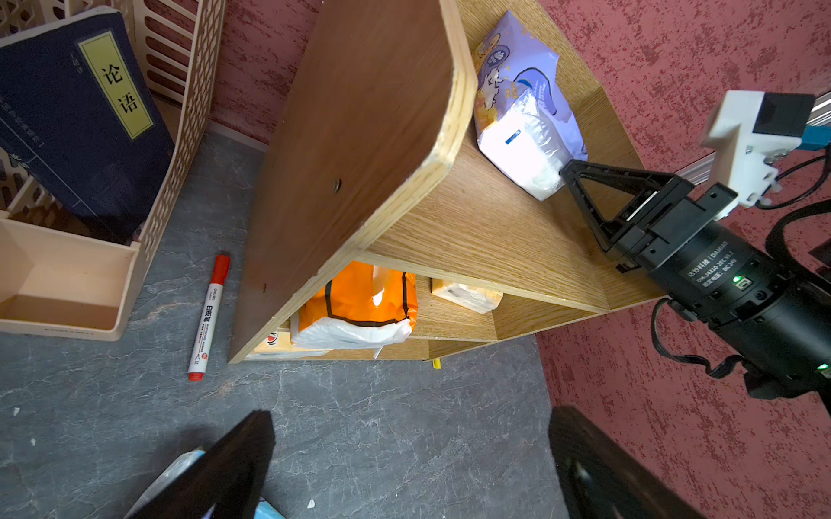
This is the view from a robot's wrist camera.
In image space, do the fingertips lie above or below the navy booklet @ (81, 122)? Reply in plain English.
The fingertips appear below the navy booklet @ (81, 122) in the camera image.
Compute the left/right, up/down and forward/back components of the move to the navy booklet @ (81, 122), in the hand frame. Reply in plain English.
The gripper-frame move from the fingertips to the navy booklet @ (81, 122) is 0.301 metres to the left, 0.072 metres up and 0.226 metres forward.
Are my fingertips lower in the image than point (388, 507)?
No.
